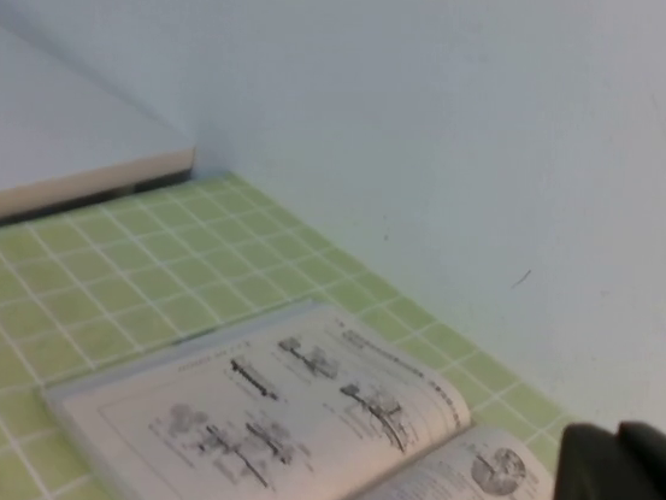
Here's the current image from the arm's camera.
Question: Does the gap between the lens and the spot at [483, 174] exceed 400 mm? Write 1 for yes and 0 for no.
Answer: 1

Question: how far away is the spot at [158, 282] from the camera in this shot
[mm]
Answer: 644 mm

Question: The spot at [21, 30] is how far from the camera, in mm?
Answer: 1120 mm

